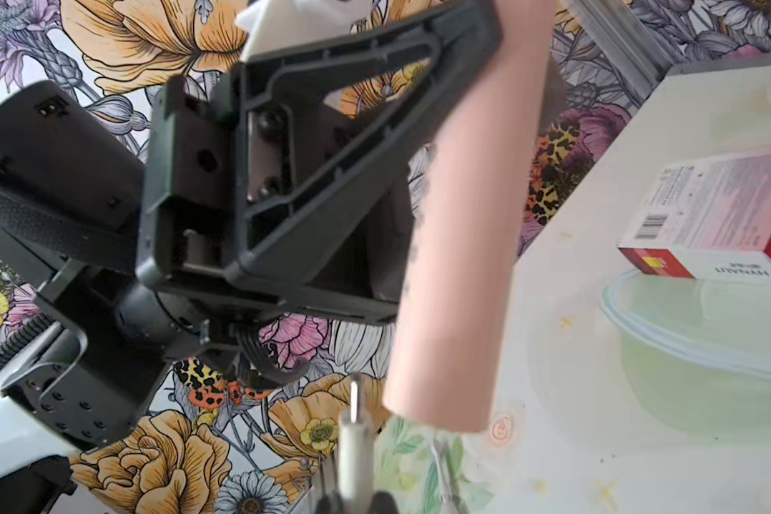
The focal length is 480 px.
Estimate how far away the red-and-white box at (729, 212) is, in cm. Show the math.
Real size ≈ 10.4 cm
Opposite edges: (725, 279), (733, 153)
Apparent size = √((733 − 725)² + (279 − 153)²) = 126 px
Depth = focal length × real size ÷ apparent size = 480 × 10.4 ÷ 126 = 39.6 cm
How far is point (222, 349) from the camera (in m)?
0.200
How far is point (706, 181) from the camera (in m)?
0.426
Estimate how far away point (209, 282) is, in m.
0.145
